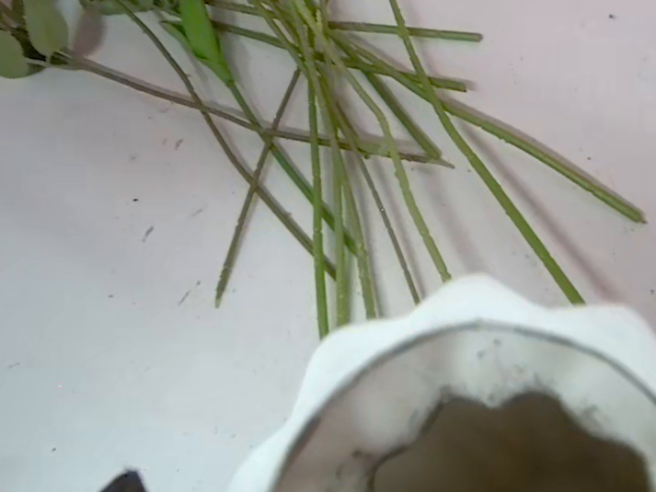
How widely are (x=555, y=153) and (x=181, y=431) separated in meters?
0.254

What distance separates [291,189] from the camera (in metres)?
0.406

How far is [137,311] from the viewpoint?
1.354 feet

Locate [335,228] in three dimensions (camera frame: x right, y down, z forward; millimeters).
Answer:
(7, -12, 376)

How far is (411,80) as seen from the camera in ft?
1.267

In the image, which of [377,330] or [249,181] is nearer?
[377,330]

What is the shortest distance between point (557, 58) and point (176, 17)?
0.307 metres

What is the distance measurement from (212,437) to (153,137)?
208 mm

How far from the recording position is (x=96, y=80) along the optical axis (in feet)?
1.684

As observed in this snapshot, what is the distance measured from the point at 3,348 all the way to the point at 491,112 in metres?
0.336

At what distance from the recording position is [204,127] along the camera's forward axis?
0.453 metres

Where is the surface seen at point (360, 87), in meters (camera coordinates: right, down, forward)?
(0.022, -0.097, 0.394)

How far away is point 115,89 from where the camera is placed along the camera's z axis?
50.0 cm

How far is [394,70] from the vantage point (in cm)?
38.8

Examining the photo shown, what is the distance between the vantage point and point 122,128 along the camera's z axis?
481mm

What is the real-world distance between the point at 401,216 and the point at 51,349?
22.9cm

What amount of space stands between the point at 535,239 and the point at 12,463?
31.7 centimetres

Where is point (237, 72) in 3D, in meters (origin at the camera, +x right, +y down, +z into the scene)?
(-0.064, -0.122, 0.461)

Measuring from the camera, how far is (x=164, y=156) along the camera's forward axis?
0.455m
